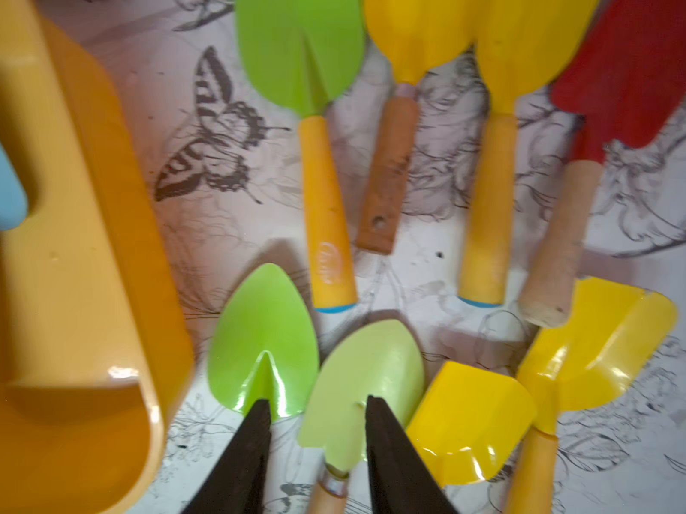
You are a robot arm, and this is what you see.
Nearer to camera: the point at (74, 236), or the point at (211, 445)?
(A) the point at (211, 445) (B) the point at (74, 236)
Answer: B
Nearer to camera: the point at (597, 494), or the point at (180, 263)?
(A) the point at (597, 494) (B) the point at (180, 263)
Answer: B
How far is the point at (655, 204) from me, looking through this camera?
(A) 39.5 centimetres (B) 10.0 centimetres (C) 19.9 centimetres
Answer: C
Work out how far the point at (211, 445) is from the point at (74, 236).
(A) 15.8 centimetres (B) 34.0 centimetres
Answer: A
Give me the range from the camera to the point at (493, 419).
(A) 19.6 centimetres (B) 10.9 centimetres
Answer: A
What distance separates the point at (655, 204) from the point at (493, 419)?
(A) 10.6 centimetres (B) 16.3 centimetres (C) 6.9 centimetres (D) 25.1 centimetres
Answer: B
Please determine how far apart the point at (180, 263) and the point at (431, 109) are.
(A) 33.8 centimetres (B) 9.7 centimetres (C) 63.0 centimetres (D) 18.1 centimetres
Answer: D
